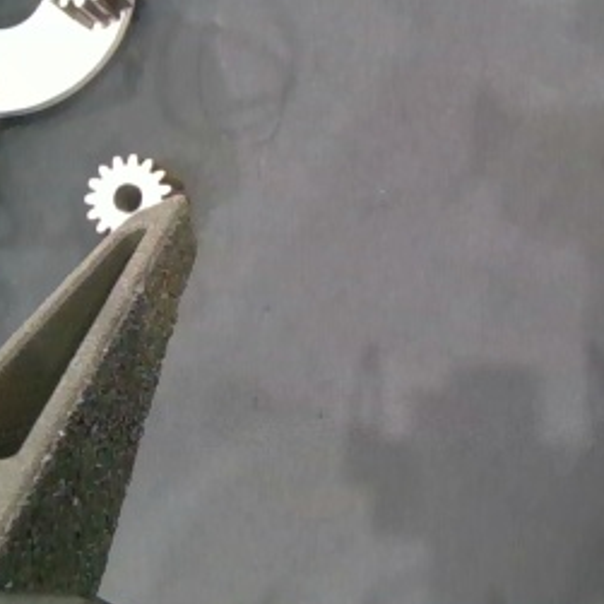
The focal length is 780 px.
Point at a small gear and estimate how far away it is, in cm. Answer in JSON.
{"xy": [131, 186], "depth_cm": 37.4}
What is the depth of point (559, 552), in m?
0.364
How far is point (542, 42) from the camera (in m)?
0.390
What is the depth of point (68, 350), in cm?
9.5
